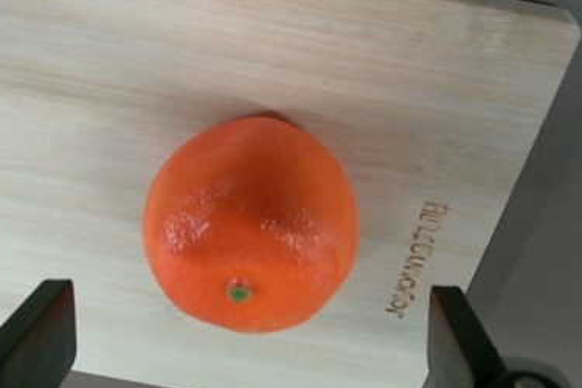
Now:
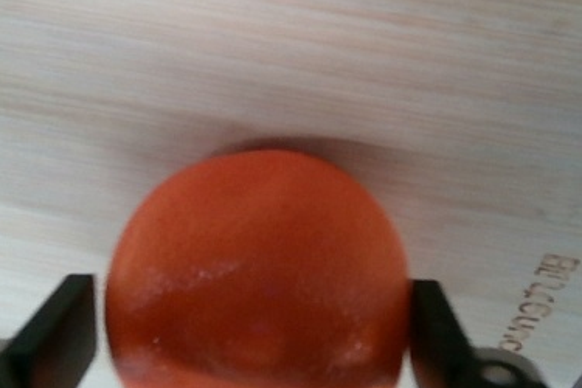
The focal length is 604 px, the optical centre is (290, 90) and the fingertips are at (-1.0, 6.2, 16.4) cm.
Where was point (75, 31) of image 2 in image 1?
[105, 35]
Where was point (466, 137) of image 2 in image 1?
[367, 112]
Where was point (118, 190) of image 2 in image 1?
[121, 158]
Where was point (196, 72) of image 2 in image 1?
[187, 65]
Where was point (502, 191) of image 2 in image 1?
[392, 153]
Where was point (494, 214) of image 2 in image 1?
[388, 171]
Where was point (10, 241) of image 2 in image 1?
[26, 207]
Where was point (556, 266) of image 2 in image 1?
[433, 211]
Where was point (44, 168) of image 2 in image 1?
[65, 141]
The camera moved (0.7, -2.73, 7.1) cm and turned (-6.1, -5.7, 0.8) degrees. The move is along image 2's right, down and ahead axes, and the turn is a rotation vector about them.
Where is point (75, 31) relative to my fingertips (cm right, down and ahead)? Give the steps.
Match in image 1: (105, 35)
Lens distortion: small
Without the rotation = (105, 35) rotated by (6.1, 5.7, -0.8) degrees = (166, -26)
Shift in x = 166 − 75 = 91 px
Pixels from centre = 166 − 290 = -124 px
Depth = (focal length × move right − pixels from centre × move ahead) / shift = (604 × 0.7 − (-124) × 7.1) / 91 = (422.8 − (-880.4)) / 91 = 1303.2 / 91 = 14.3 cm
Right of the camera = (x − centre x) × depth / focal length = (75 − 290) × 14.3 / 604 = -5.1 cm
Down from the camera = (y − centre y) × depth / focal length = (31 − 90) × 14.3 / 604 = -1.4 cm
From the fingertips = (right, down, depth) − fingertips = (-5.1, -1.4, 14.3) − (-1.0, 6.2, 16.4) = (-4.1, -7.6, -2.1) cm
Is that point where the fingertips would close? no
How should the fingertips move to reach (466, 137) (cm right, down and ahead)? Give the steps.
Match in image 1: (367, 112)
Lens distortion: small
Without the rotation = (367, 112) rotated by (6.1, 5.7, -0.8) degrees = (429, 46)
Shift in y = 46 − 137 = -91 px
Pixels from centre = 46 − 90 = -44 px
Depth = (focal length × move down − pixels from centre × move ahead) / shift = (604 × (-2.73) − (-44) × 7.1) / (-91) = (-1648.92 − (-312.4)) / (-91) = -1336.52 / (-91) = 14.7 cm
Right of the camera = (x − centre x) × depth / focal length = (466 − 290) × 14.7 / 604 = 4.3 cm
Down from the camera = (y − centre y) × depth / focal length = (137 − 90) × 14.7 / 604 = 1.1 cm
From the fingertips = (right, down, depth) − fingertips = (4.3, 1.1, 14.7) − (-1.0, 6.2, 16.4) = (5.3, -5.1, -1.7) cm
Is that point where the fingertips would close? no
